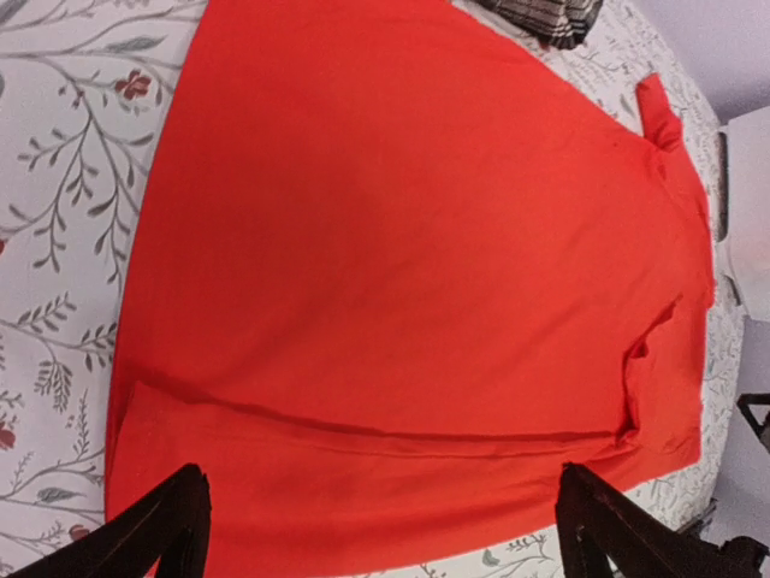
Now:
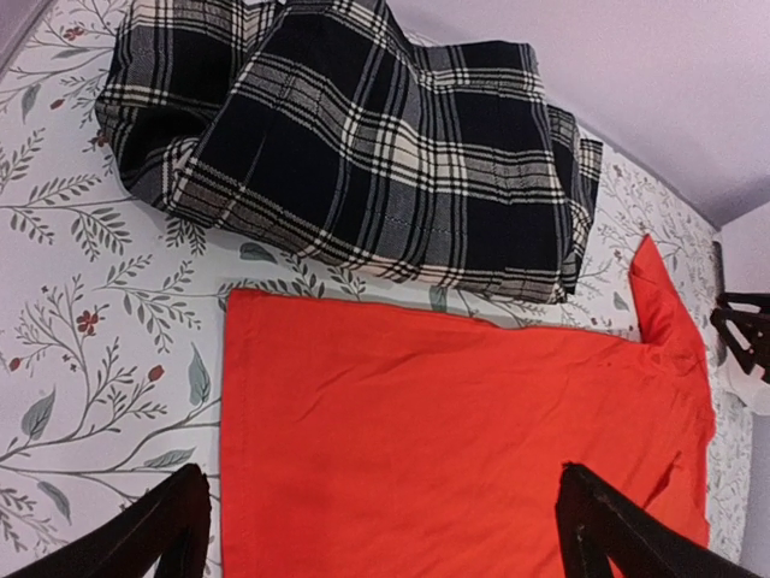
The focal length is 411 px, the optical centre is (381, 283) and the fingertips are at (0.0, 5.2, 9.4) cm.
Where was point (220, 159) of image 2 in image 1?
out of view
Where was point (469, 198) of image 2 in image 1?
out of view
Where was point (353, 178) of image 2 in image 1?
out of view
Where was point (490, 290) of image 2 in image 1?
[496, 3]
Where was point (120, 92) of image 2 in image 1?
out of view
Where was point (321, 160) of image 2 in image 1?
out of view
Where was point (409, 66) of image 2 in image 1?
out of view
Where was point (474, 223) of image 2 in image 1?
out of view
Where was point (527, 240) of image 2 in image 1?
out of view
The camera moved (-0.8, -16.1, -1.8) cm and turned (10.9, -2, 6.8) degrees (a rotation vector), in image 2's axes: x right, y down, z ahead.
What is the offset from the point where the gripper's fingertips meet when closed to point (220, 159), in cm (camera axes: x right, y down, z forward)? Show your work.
Same point in image 1: out of view, so can't triangulate
Depth: about 16.9 cm
Right of the camera: about -7.2 cm
Down from the camera: about -5.6 cm
From the fingertips = (right, down, depth) - fingertips = (-7.2, -5.6, 16.9) - (0.0, 5.2, 9.4) = (-7.2, -10.8, 7.5) cm
Would closing now pinch that exact spot? no
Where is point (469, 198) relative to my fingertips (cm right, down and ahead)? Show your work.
Same point in image 1: out of view, so can't triangulate
Depth: about 23.6 cm
Right of the camera: about 5.2 cm
Down from the camera: about -5.1 cm
From the fingertips = (right, down, depth) - fingertips = (5.2, -5.1, 23.6) - (0.0, 5.2, 9.4) = (5.2, -10.3, 14.2) cm
Would closing now pinch that exact spot? no
